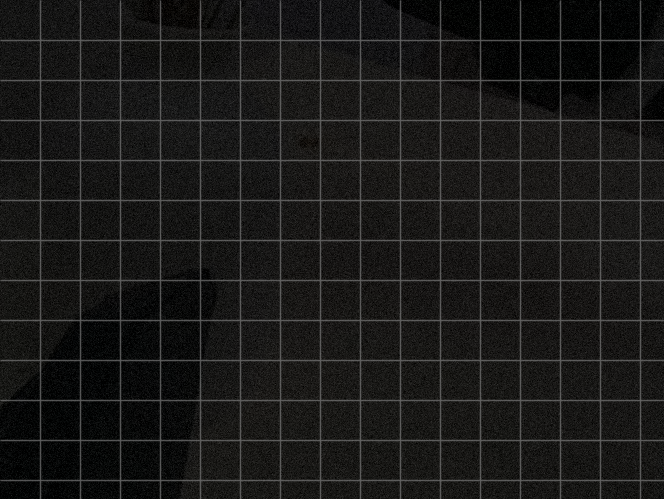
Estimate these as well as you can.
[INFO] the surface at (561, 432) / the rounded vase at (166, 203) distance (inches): 7.2
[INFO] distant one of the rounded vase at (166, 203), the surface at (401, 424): surface at (401, 424)
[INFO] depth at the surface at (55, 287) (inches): 9.8
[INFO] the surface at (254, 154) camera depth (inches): 9.5
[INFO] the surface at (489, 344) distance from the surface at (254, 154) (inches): 6.5
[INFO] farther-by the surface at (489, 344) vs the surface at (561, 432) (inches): 1.9
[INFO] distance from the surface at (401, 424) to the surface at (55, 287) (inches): 5.4
